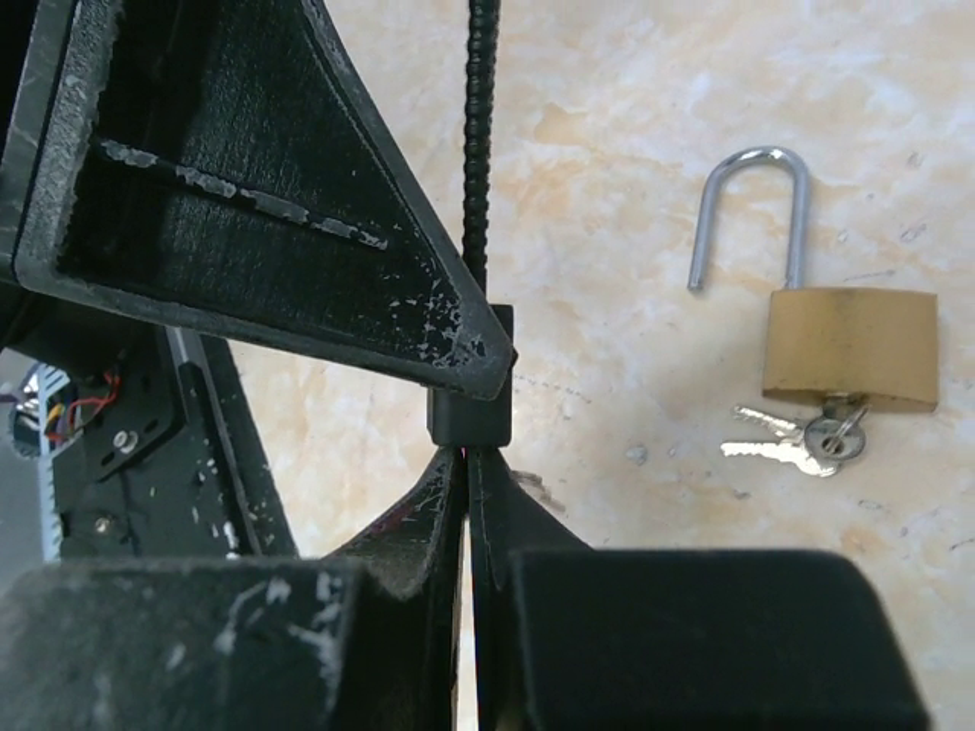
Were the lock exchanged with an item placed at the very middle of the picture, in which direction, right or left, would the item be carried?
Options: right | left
right
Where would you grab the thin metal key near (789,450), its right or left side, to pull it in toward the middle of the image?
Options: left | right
left
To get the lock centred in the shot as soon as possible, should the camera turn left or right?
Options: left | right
right
